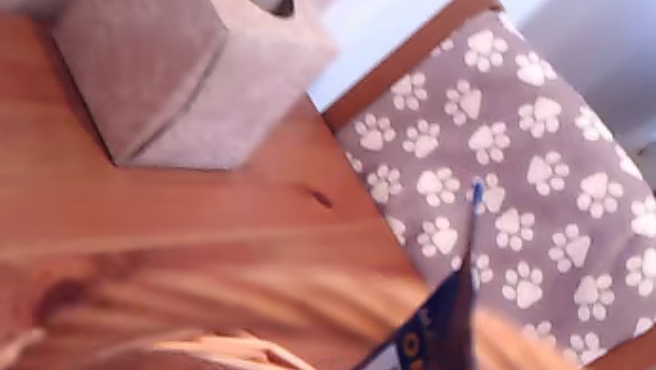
[request] Grasp planning: width of the paw-print cushion near 579,260? (in inches) Leave out the unit.
[reply] 7.0
[request] Give an estimate of the overall length of the paw-print cushion near 579,260. (in inches) Leave out the unit.
[reply] 10.3
